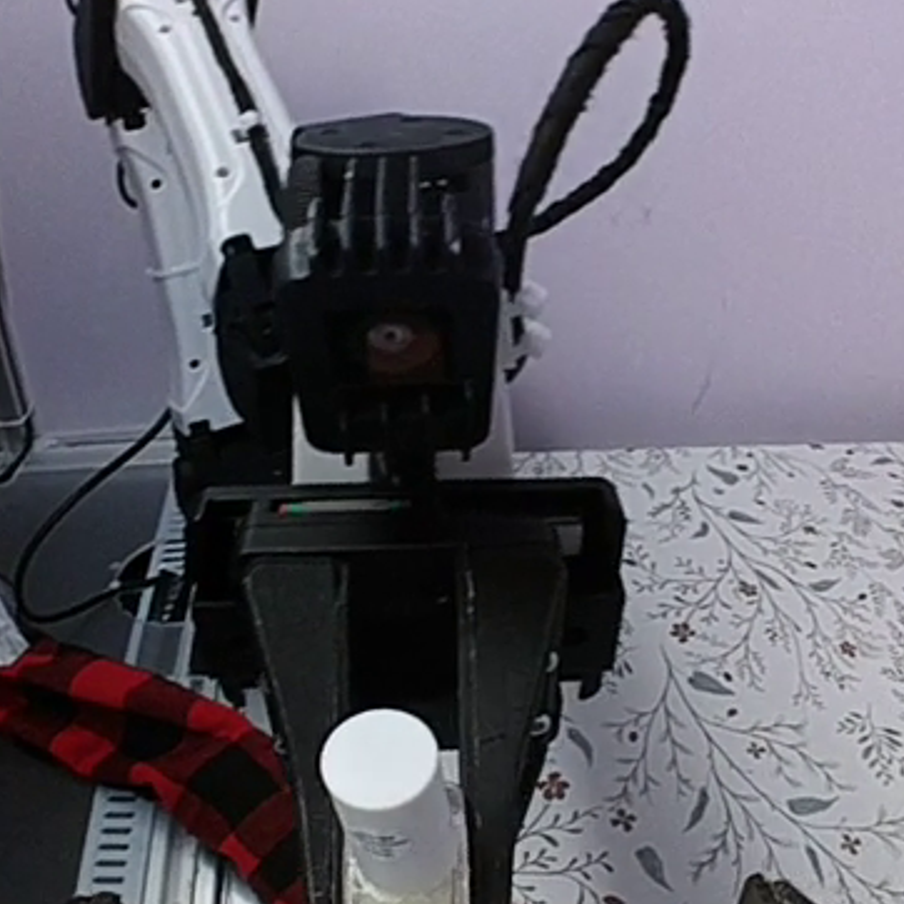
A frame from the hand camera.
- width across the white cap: 0.014 metres
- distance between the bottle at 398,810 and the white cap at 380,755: 0.008 metres
